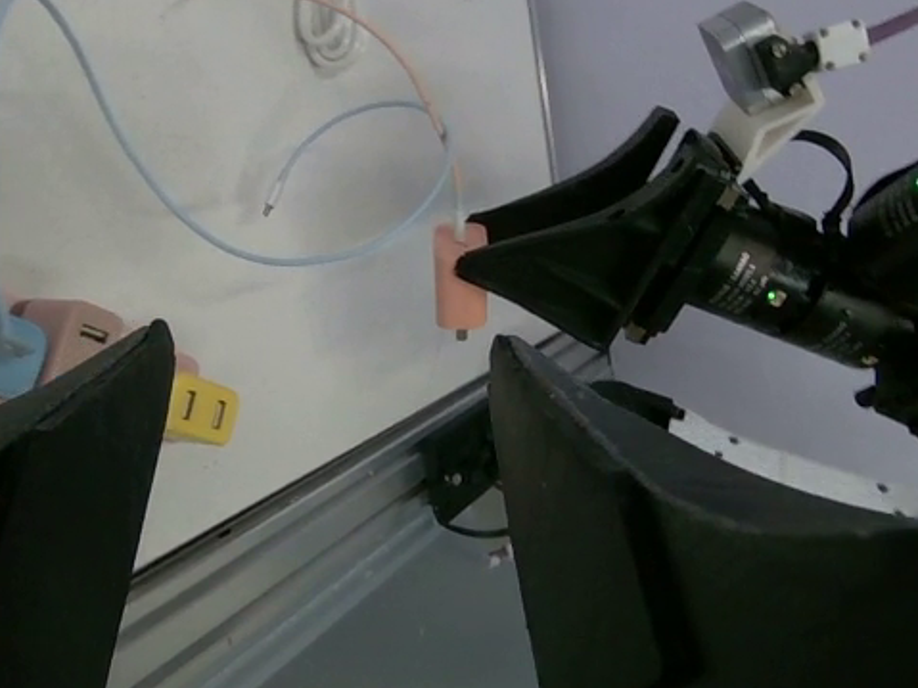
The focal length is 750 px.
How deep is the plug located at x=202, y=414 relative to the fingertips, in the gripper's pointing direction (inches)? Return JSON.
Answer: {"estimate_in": 2.9}
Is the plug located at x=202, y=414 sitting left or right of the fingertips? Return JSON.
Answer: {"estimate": "left"}
